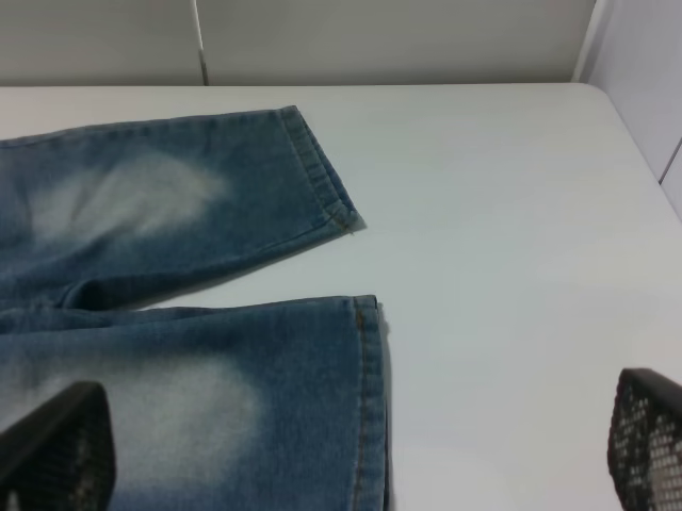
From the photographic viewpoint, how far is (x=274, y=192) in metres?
0.59

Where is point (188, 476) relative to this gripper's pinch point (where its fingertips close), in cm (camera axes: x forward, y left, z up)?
(27.5, 9.6, -10.2)

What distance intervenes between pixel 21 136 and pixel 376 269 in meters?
0.38

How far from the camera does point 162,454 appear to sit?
15.98 inches

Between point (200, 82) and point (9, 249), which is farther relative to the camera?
point (200, 82)

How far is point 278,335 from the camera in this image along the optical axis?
46.3 centimetres

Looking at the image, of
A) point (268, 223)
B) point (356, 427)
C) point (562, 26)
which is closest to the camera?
point (356, 427)

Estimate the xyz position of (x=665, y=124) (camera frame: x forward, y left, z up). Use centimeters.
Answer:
(61.4, -30.1, 12.5)

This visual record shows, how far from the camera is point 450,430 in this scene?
16.66 inches

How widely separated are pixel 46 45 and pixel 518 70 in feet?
1.76

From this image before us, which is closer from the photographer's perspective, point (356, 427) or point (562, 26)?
point (356, 427)

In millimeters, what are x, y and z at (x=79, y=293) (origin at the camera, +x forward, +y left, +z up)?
(479, 193, -26)

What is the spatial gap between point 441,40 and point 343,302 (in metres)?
0.39

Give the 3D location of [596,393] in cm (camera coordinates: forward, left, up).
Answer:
(44.7, -17.2, -9.3)

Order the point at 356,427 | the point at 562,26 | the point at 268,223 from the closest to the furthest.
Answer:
the point at 356,427
the point at 268,223
the point at 562,26

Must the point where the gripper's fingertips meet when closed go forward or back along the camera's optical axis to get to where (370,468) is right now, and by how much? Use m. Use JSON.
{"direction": "forward", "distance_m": 0.279}

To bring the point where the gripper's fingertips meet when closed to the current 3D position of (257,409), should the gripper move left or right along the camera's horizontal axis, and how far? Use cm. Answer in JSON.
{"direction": "left", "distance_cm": 5.9}

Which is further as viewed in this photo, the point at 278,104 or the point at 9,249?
the point at 278,104

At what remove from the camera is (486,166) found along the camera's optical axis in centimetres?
62.2

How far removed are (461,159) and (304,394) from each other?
30.4 cm

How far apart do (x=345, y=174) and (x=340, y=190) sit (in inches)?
0.98

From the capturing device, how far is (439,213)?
57.2 centimetres

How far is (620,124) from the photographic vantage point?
678 millimetres

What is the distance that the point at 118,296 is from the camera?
0.49 meters

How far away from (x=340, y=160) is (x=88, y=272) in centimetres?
25.1

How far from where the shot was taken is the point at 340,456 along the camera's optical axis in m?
0.41

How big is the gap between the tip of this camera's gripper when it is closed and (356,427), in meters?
0.31
